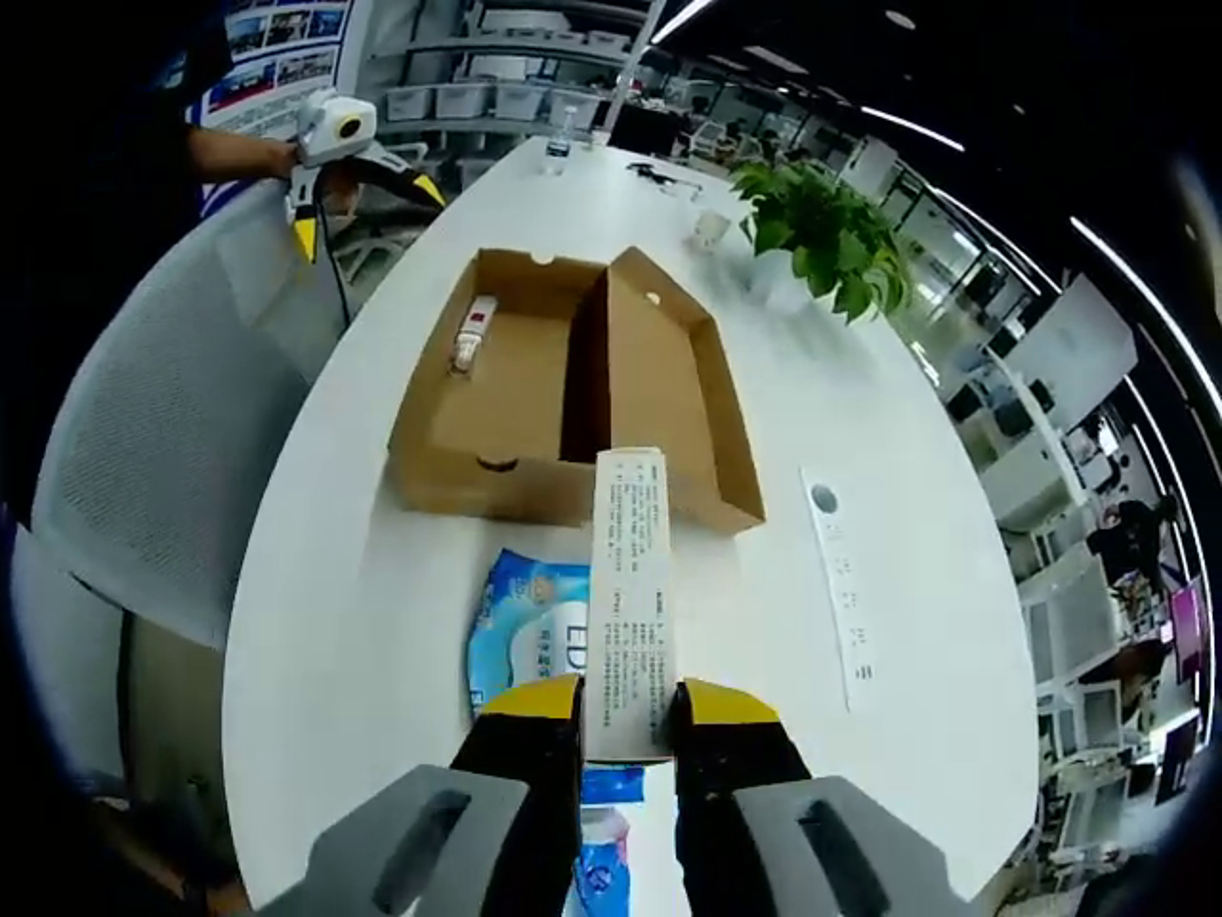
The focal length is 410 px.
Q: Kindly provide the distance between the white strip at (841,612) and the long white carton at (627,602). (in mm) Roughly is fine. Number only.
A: 353
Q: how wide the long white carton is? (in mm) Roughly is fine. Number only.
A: 25
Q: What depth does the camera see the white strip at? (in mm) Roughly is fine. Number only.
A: 376
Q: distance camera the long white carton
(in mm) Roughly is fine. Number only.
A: 122
